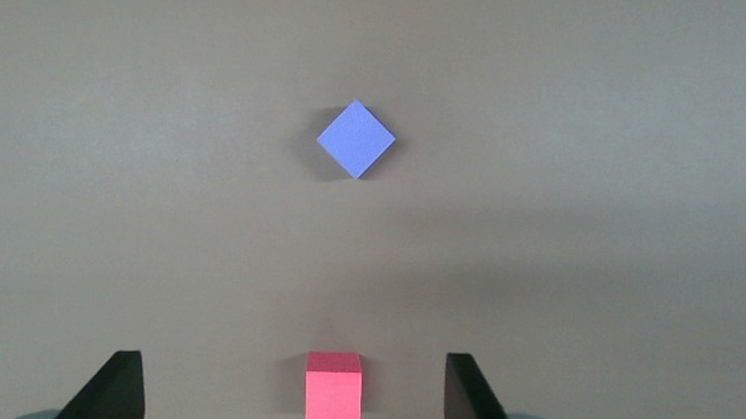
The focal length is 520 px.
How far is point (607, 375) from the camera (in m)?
0.617
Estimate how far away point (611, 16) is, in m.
0.598
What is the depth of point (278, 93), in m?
0.599
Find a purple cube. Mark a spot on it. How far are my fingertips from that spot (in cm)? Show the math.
Where the fingertips would meet: at (293, 382), depth ≈ 16.4 cm
Purple cube: at (355, 137), depth ≈ 54.5 cm
Forward = object depth − fingertip depth = 54.5 − 16.4 = 38.1 cm
Right of the fingertips ≈ 4.2 cm
Down from the fingertips ≈ -11.7 cm
Total distance = √(forward² + right² + down²) = √(38.1² + 4.2² + (-11.7)²) = 40.1 cm
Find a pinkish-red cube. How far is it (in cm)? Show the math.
Location: (335, 375)
Edge pixels: (306, 389), (361, 389)
Apparent size = 361 − 306 = 55 px
Physical size ≈ 5.9 cm
Distance from the camera = focal length × physical size ÷ apparent size = 520 × 5.9 ÷ 55 = 55.8 cm
